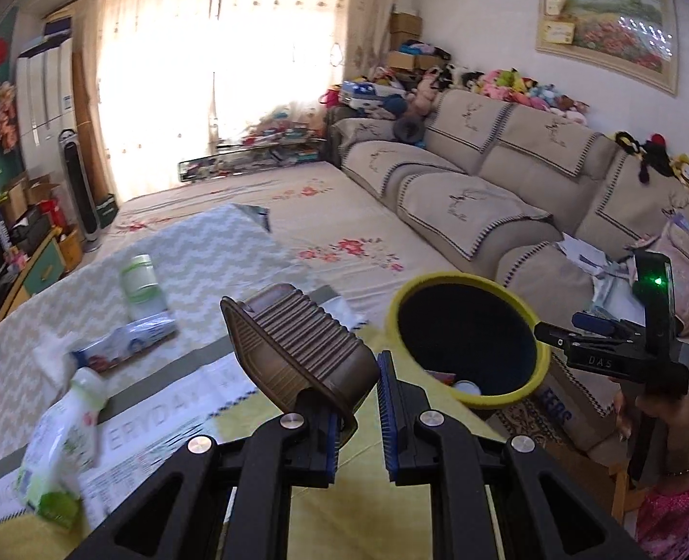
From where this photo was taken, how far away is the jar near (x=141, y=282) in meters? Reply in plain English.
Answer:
From where the picture was taken, the jar near (x=141, y=282) is about 0.28 m away.
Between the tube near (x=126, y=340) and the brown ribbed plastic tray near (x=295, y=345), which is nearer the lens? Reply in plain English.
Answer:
Of the brown ribbed plastic tray near (x=295, y=345) and the tube near (x=126, y=340), the one in front from the camera's view is the brown ribbed plastic tray.
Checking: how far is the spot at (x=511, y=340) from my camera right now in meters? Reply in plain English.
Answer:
The distance from the camera to the spot at (x=511, y=340) comes out to 0.41 m.
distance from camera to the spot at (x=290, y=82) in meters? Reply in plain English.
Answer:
The spot at (x=290, y=82) appears at a camera distance of 2.24 m.
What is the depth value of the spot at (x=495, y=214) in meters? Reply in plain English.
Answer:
From the look of it, the spot at (x=495, y=214) is 1.09 m from the camera.
